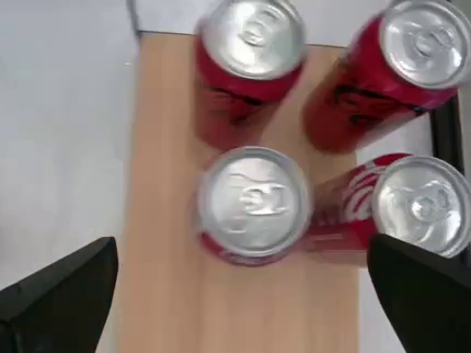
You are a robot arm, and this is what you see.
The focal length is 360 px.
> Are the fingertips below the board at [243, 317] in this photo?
No
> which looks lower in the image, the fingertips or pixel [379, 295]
Pixel [379, 295]
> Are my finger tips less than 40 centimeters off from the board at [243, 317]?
Yes
